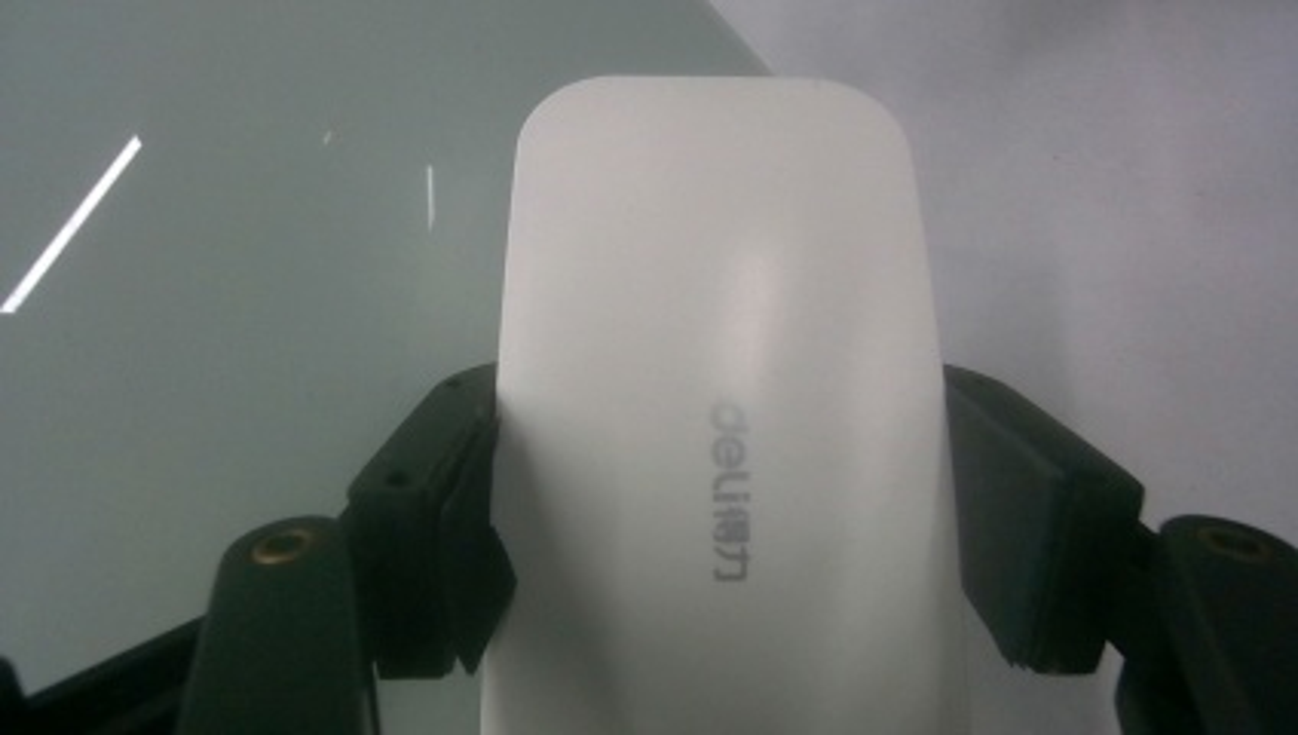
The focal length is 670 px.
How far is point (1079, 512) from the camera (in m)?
0.06
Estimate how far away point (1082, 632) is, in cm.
6.4
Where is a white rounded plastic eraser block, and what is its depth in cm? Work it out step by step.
Pixel: (724, 497)
Edge pixels: (500, 405), (941, 405)
Apparent size = 941 - 500 = 441 px
True size ~ 5.3 cm
Distance from the camera = focal length * true size / apparent size = 670 * 5.3 / 441 = 8.1 cm
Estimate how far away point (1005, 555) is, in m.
0.07
